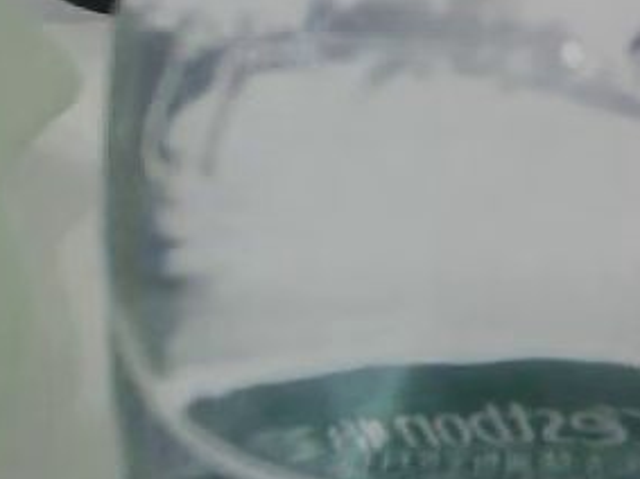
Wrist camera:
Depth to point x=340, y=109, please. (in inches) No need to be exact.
about 11 inches
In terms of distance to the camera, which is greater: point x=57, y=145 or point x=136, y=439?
point x=57, y=145
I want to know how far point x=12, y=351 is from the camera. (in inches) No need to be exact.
about 9 inches
